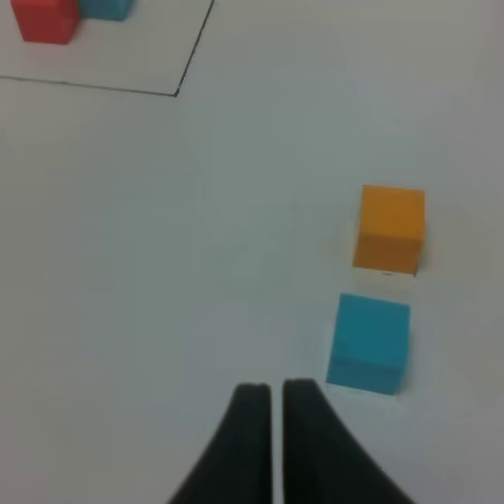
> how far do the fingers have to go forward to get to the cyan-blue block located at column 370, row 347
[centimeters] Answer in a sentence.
Counting only the direction the gripper points, the cyan-blue block located at column 370, row 347 is ahead of the jaw tips by 20.6 centimeters.
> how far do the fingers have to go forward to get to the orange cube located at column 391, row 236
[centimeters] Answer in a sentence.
Counting only the direction the gripper points, the orange cube located at column 391, row 236 is ahead of the jaw tips by 26.9 centimeters.
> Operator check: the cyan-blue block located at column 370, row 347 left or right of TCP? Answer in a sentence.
From the hand's current position, the cyan-blue block located at column 370, row 347 is to the right.
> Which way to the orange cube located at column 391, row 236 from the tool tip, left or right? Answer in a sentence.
To center on the orange cube located at column 391, row 236, the arm must translate right.
